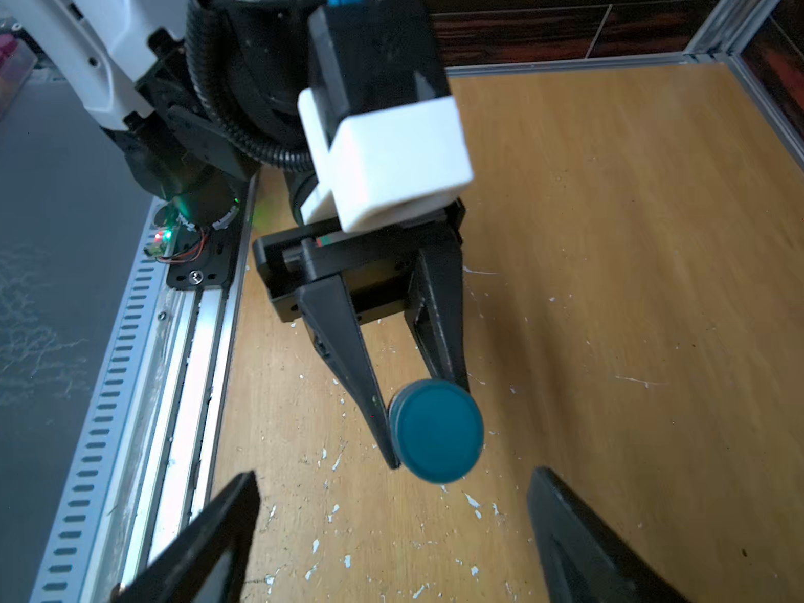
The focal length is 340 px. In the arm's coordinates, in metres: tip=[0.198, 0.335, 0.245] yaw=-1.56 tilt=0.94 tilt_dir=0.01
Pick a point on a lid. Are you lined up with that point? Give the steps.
Lid: at (434, 414)
Going straight down, the gripper lands at: (387, 484)
Offset right in the image ≈ 0.017 m
Offset up in the image ≈ 0.023 m
Image right, in the arm's axes = (cos(yaw), sin(yaw)) = (cos(-1.56), sin(-1.56)) = (0.011, -1.000)
Image up, in the arm's axes = (-sin(yaw), cos(yaw)) = (1.000, 0.011)
Move = offset right × image right + offset up × image up = 0.017 × (0.011, -1.000) + 0.023 × (1.000, 0.011) = (0.023, -0.017) m
Target = tip + move = (0.198, 0.335) + (0.023, -0.017) = (0.221, 0.318) m
Length of the move = √(0.023² + (-0.017)²) = 0.029 m
Lined up (within 0.02 m)? 0.029 ≥ 0.02, so no
